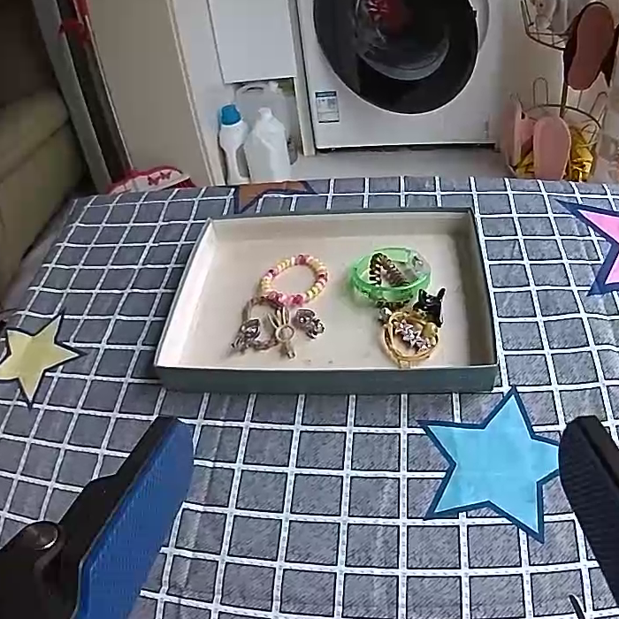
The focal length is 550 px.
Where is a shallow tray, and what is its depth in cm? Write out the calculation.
Pixel: (233, 254)
Edges: (173, 304), (489, 300)
Apparent size = sqrt((489 - 173)^2 + (304 - 300)^2) = 316 px
Actual size: about 30.9 cm
Depth = focal length * actual size / apparent size = 550 * 30.9 / 316 = 53.8 cm
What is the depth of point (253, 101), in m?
1.618
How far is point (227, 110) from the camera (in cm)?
153.2
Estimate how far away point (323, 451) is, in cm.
41.5
